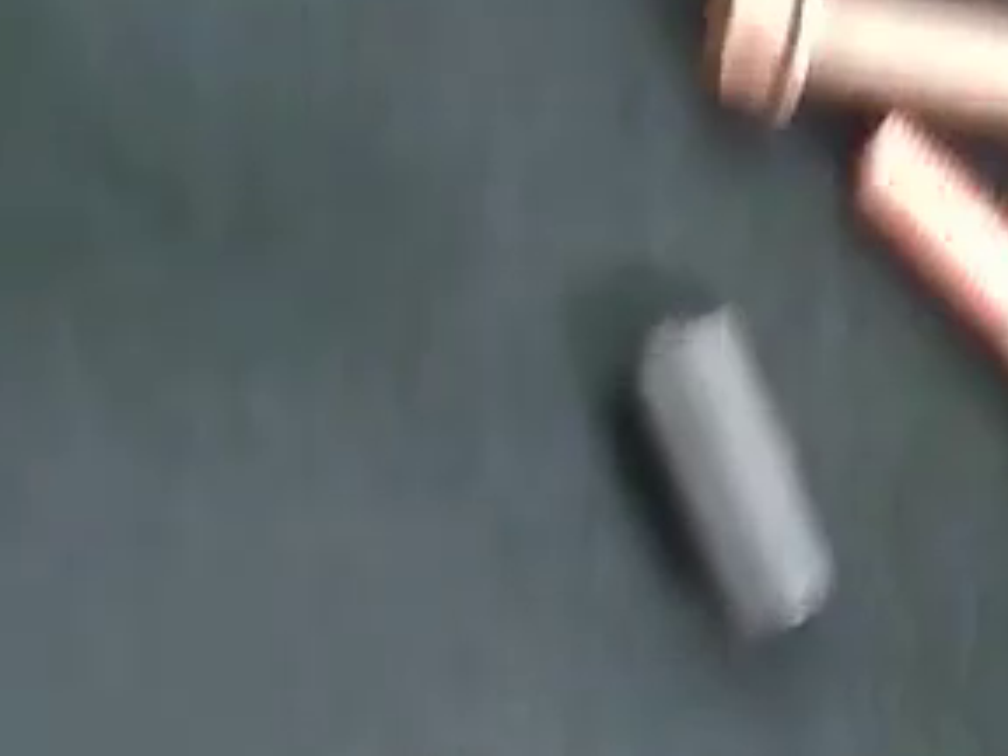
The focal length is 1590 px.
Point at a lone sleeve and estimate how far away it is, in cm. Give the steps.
Pixel: (733, 470)
Opposite edges: (673, 320), (796, 629)
Span in pixels = sqrt((796 - 673)^2 + (629 - 320)^2) = 333 px
Actual span: about 4.1 cm
Depth = focal length * actual span / span in pixels = 1590 * 4.1 / 333 = 19.6 cm
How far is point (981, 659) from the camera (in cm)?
20.7
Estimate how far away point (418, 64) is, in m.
0.19
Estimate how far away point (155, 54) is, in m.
0.18
